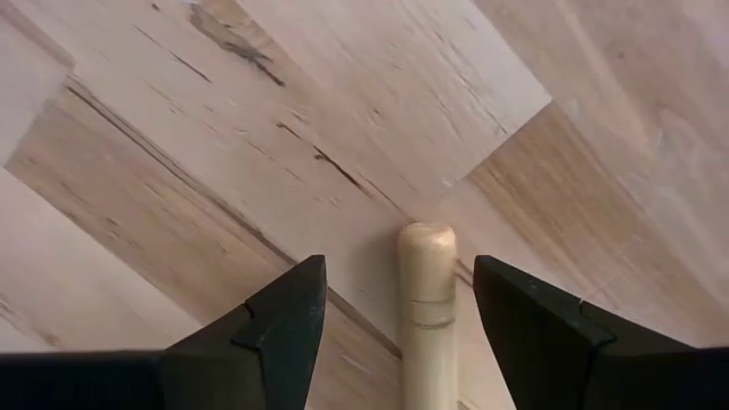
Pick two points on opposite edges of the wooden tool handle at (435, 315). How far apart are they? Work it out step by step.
True size ≈ 1.6 cm
Endpoints: (401, 316), (455, 315)
Size in the image = √((455 - 401)² + (316 - 315)²) = 54 px
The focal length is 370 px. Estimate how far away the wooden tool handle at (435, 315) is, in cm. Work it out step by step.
Depth = focal length · true size / size in the image = 370 · 1.6 / 54 = 11.0 cm
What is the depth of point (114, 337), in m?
0.13
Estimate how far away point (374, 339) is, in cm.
13.1
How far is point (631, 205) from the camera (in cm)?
11.6
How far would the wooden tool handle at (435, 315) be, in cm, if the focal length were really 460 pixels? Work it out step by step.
Depth = focal length · true size / size in the image = 460 · 1.6 / 54 = 13.6 cm
